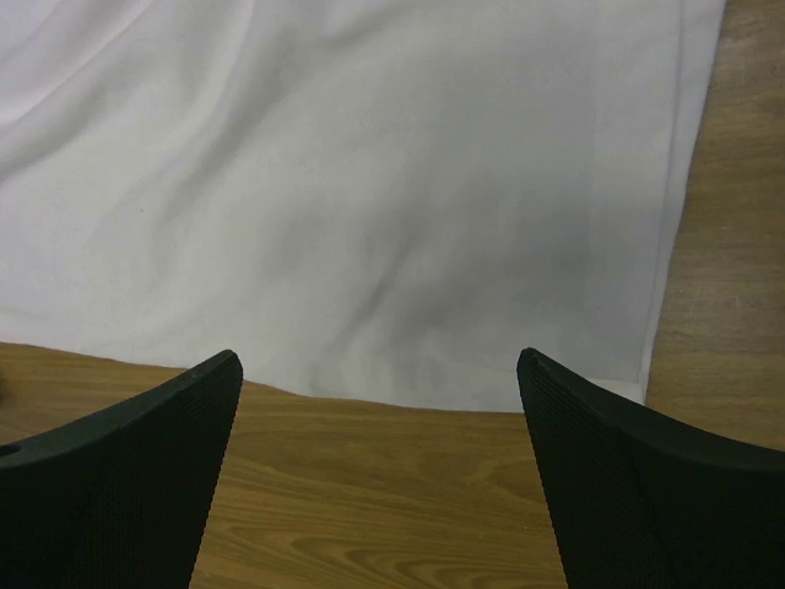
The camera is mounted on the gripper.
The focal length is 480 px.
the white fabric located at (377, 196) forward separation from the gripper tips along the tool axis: 6.7 centimeters
